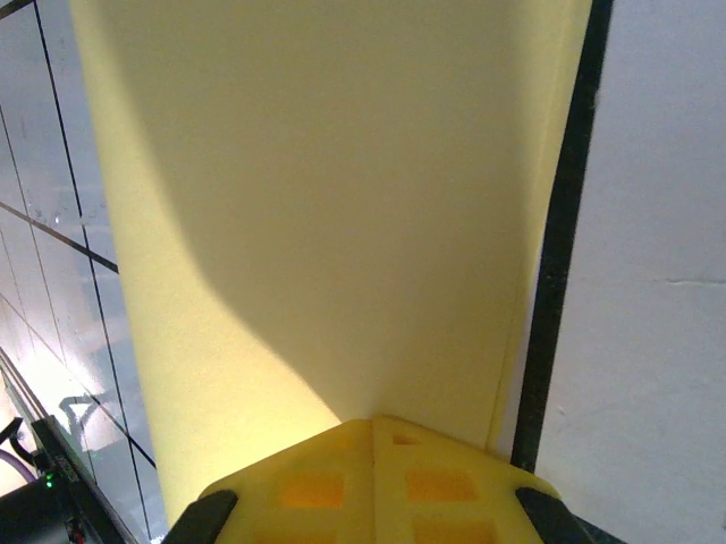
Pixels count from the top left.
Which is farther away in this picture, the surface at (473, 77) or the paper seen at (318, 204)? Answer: paper seen at (318, 204)
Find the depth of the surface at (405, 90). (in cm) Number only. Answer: 6.8
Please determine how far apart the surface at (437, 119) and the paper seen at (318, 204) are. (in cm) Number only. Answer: 3.0
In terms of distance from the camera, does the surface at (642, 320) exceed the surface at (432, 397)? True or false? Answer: false
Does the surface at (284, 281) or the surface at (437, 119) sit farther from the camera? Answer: surface at (284, 281)
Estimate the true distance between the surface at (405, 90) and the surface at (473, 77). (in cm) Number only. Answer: 1.1
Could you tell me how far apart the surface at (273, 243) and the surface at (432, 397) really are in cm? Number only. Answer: 4.8
